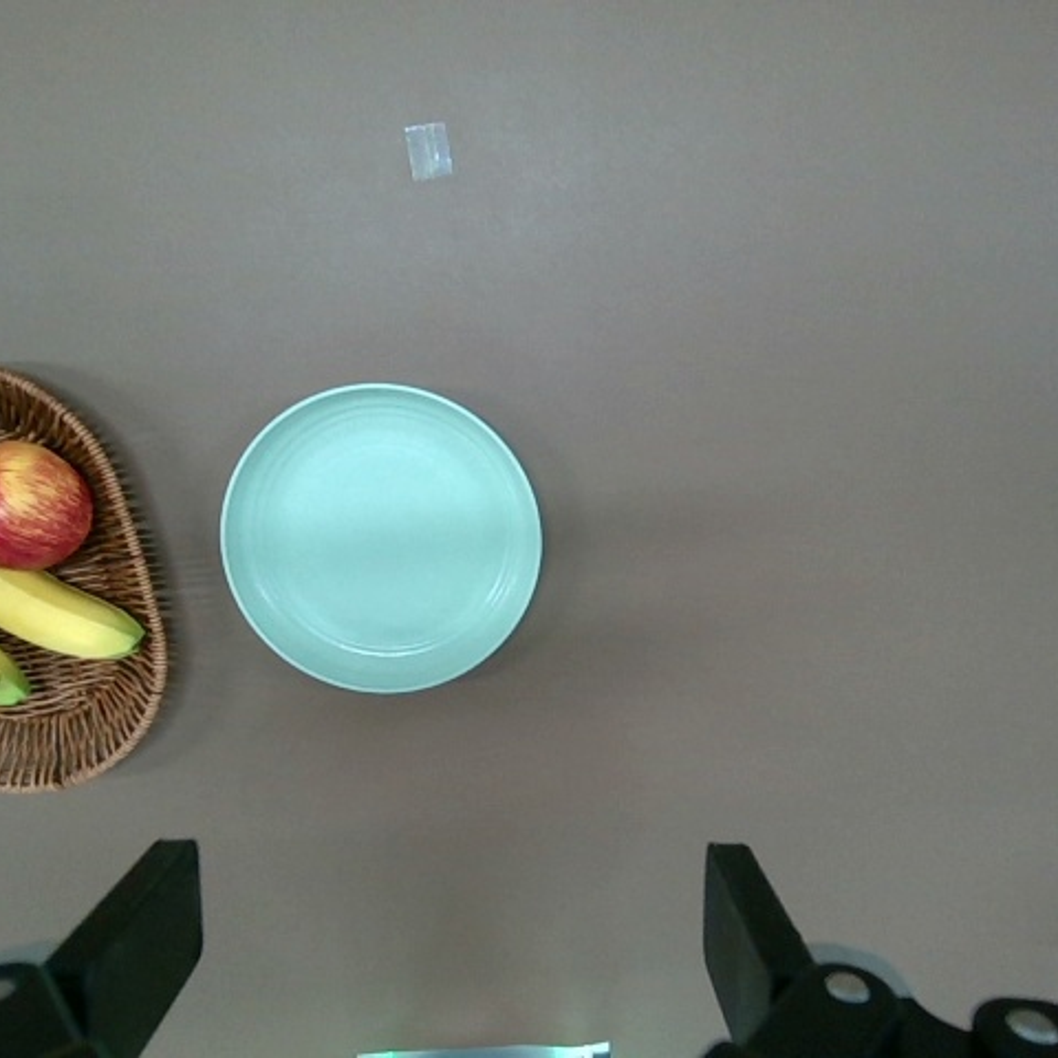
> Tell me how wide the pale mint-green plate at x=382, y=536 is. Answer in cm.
Just about 19.9 cm.
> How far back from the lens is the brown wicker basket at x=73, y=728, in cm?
Roughly 56.5 cm from the viewpoint.
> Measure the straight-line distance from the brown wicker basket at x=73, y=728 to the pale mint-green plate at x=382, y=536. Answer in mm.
About 244 mm apart.
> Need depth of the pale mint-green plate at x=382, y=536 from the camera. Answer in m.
It's 0.551 m away.
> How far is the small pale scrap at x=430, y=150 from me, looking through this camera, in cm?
Depth: 50.2 cm.
